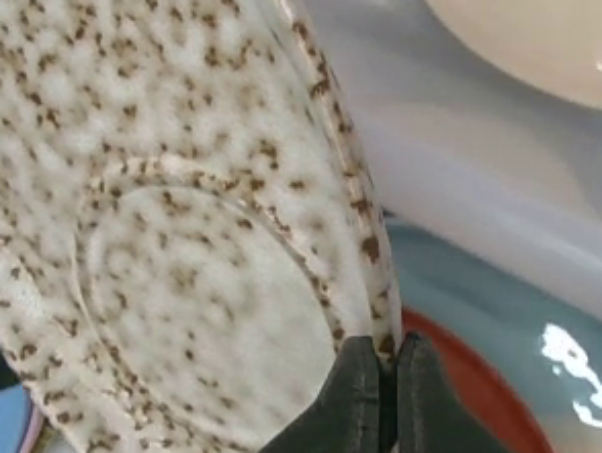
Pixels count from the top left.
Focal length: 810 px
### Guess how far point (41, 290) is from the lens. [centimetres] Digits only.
19.3

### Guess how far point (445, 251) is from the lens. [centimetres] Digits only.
25.4

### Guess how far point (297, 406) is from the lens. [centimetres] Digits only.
16.6

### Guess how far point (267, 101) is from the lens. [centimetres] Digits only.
14.0

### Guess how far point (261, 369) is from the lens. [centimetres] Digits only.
16.8

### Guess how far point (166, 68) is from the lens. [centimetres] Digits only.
14.9

